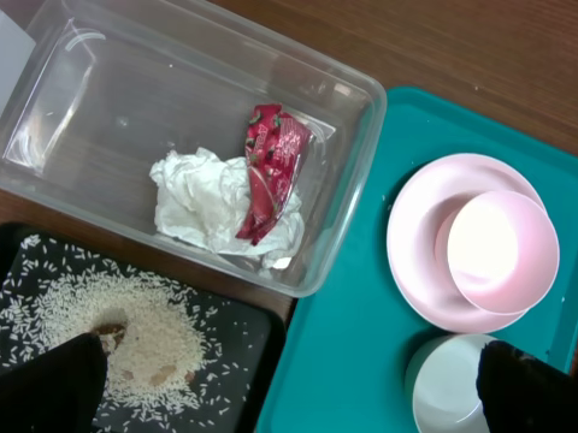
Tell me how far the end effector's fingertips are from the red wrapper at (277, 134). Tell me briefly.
Right now, the red wrapper at (277, 134) is 286 mm from the gripper tips.
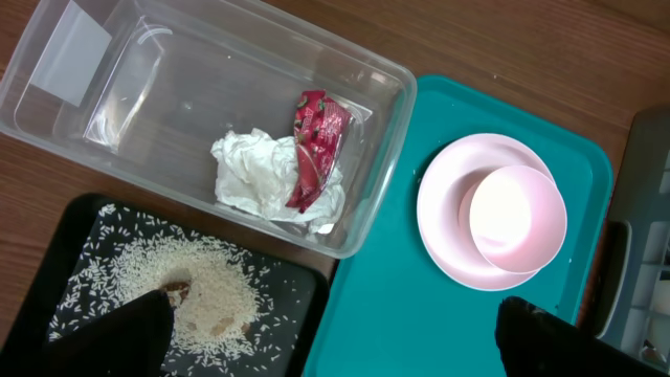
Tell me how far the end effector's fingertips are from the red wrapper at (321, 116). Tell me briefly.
Right now, the red wrapper at (321, 116) is 286 mm from the gripper tips.
